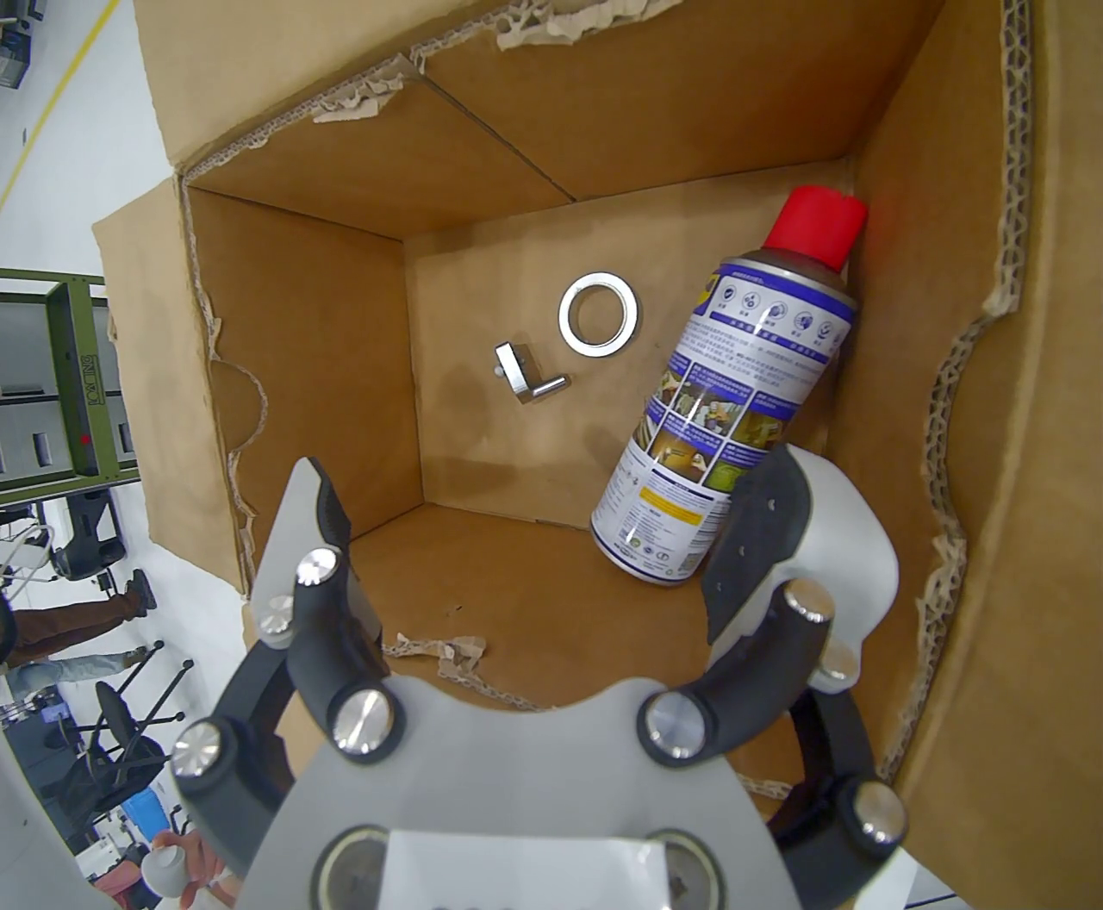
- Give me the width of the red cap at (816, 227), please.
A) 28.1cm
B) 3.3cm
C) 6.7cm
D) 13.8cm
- B
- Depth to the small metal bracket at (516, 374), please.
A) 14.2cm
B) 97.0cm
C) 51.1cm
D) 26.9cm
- D
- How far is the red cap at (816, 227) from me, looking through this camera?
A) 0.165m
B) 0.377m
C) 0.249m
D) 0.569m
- A
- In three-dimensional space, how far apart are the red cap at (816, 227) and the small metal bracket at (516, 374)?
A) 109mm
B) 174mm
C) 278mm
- B
